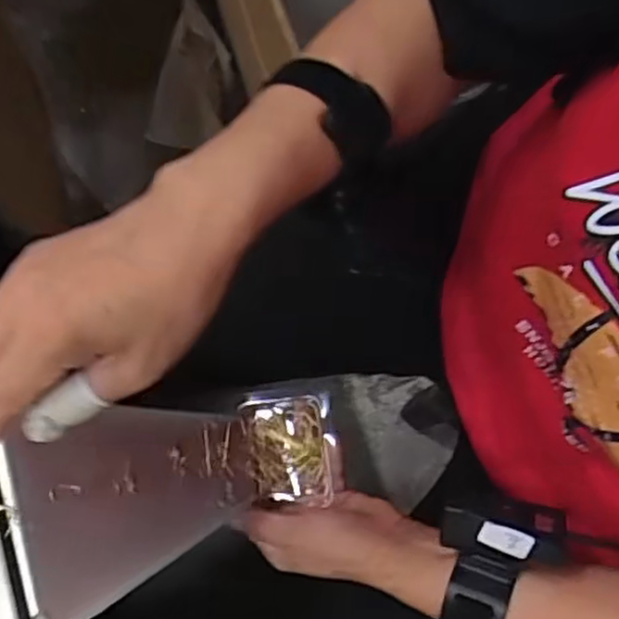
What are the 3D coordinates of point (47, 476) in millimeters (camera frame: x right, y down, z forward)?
(-140, 89, 372)

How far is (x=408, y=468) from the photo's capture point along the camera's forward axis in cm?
111.3

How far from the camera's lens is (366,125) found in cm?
37.5

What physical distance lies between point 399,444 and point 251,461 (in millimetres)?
664

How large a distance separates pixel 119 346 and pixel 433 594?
0.272 meters

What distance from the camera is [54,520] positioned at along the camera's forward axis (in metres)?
0.372

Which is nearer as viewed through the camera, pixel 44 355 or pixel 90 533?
pixel 44 355

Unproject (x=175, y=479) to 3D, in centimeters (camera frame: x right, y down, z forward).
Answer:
(-8.3, 10.5, 43.2)

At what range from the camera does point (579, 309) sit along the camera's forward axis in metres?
0.321

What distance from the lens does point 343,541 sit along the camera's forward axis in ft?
1.465

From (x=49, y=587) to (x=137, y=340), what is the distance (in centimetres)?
17.4

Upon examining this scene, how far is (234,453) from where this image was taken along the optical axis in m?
0.480

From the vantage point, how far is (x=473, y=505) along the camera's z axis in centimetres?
41.8

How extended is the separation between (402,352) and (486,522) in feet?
0.604

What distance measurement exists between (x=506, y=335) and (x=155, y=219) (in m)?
0.219

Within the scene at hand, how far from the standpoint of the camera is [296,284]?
0.466 m

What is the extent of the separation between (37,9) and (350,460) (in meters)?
0.869

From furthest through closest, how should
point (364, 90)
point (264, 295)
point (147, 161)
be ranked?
point (147, 161), point (264, 295), point (364, 90)

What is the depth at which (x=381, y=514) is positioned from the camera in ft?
1.574

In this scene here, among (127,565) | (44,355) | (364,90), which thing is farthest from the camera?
(127,565)

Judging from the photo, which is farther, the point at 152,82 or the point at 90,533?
the point at 152,82

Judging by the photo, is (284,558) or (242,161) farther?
(284,558)

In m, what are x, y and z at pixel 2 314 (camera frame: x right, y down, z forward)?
(-0.122, 0.002, 0.278)
